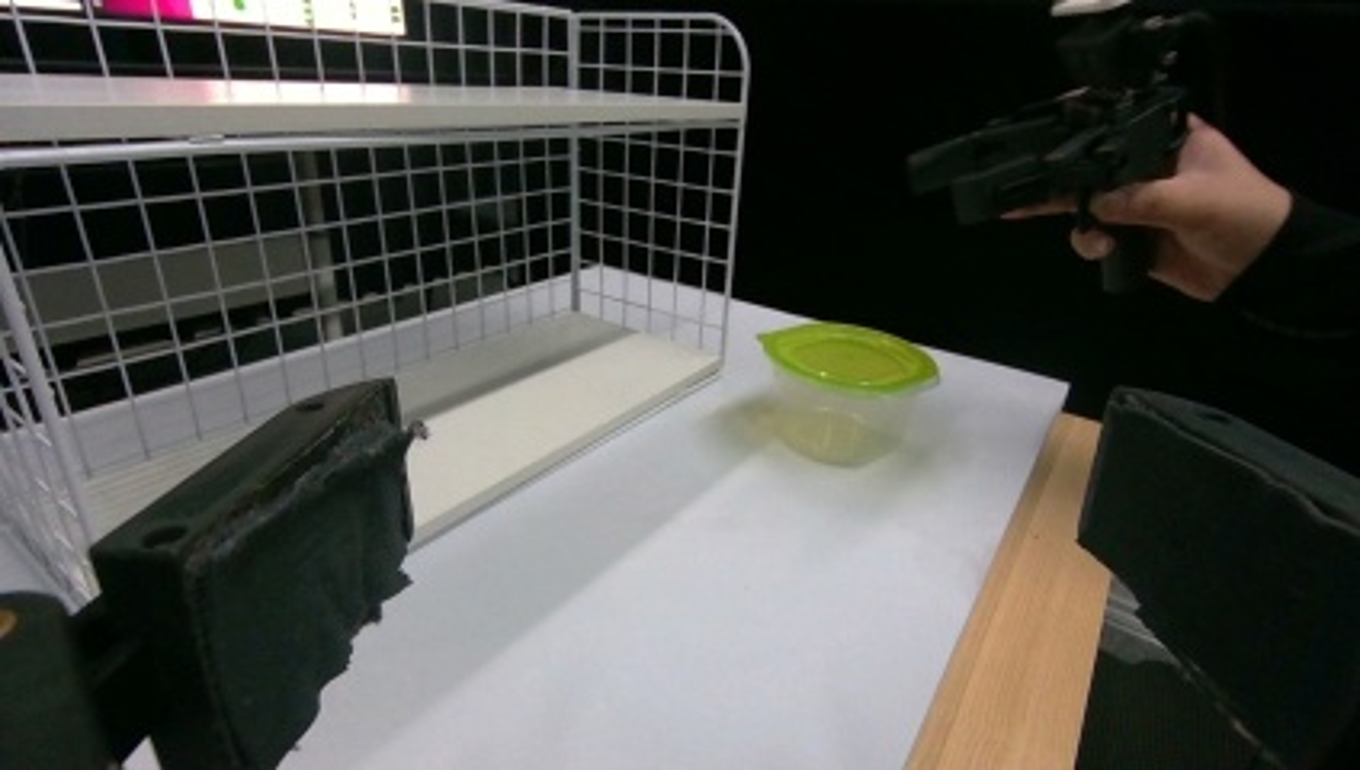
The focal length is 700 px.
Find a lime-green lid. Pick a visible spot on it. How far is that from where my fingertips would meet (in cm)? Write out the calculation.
Where the fingertips would meet: at (739, 431), depth ≈ 11.4 cm
Lime-green lid: at (848, 357), depth ≈ 43.1 cm
Ahead = object depth - fingertip depth = 43.1 - 11.4 = 31.7 cm
Right of the fingertips ≈ 9.4 cm
Down from the fingertips ≈ -2.5 cm
Distance = sqrt(ahead^2 + right^2 + down^2) = sqrt(31.7^2 + 9.4^2 + (-2.5)^2) = 33.2 cm
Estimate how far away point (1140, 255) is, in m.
0.382
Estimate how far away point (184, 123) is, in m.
0.207
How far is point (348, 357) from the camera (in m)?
0.495
